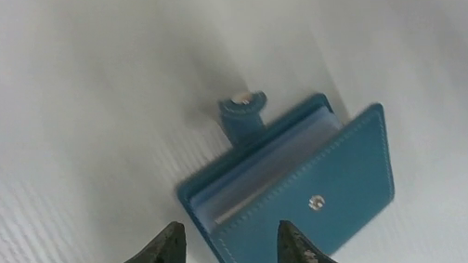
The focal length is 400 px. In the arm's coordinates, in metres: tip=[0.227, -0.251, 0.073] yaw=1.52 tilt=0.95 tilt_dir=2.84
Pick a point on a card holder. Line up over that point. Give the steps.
Card holder: pixel (323, 189)
Where the gripper would land: (213, 225)
Error right in the image ~ 0.055 m
Error up in the image ~ 0.015 m
Image right, in the arm's axes = (cos(yaw), sin(yaw)) = (cos(1.52), sin(1.52)) = (0.051, 0.999)
Image up, in the arm's axes = (-sin(yaw), cos(yaw)) = (-0.999, 0.051)
Move = error right * image right + error up * image up = 0.055 * (0.051, 0.999) + 0.015 * (-0.999, 0.051) = (-0.012, 0.056) m
Goal = tip + move = (0.227, -0.251) + (-0.012, 0.056) = (0.215, -0.195) m
Length of the move = sqrt((-0.012)**2 + 0.056**2) = 0.057 m
Already lined up (within 0.02 m)? 0.057 >= 0.02, so no
